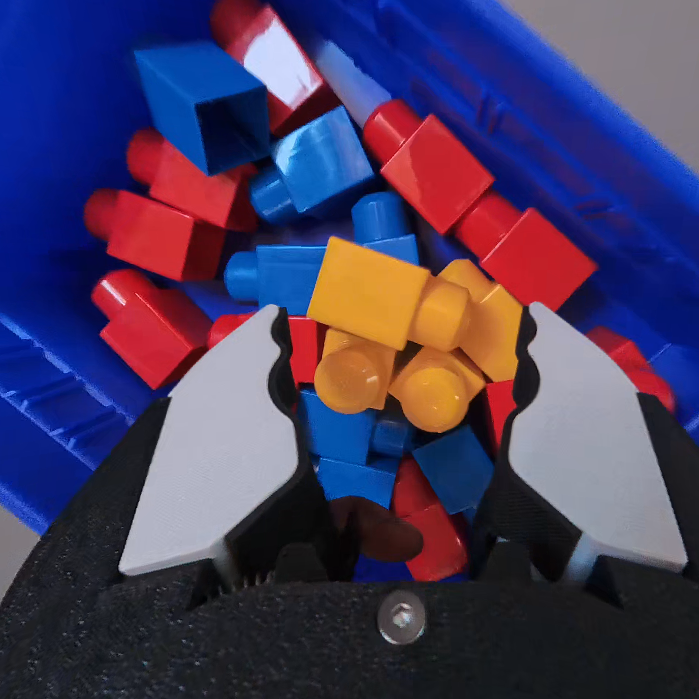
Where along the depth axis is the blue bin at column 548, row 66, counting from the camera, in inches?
Approximately 3.5 inches

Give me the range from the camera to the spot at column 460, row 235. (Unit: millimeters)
Approximately 172 millimeters

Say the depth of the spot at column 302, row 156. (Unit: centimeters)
Approximately 17.3 centimeters

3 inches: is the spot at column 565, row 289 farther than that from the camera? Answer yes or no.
Yes

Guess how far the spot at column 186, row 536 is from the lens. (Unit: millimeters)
Approximately 68 millimeters

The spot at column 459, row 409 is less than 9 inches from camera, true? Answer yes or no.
Yes

